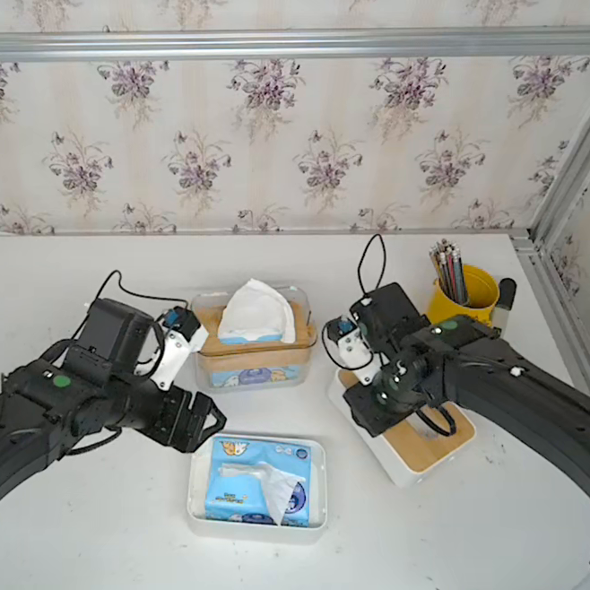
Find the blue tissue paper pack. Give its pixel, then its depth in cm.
(256, 311), 98.4 cm
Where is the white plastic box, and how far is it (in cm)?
(241, 481), 84.9 cm
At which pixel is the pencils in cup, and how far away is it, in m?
(446, 260), 0.969 m
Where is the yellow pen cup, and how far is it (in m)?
(481, 292), 1.018 m
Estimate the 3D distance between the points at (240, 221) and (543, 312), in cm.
55.5
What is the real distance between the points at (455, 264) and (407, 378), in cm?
38.6
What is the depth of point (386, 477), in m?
0.88
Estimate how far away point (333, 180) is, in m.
1.20
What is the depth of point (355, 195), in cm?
121.9
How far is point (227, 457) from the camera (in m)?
0.87
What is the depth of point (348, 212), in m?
1.24
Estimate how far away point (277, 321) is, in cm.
99.4
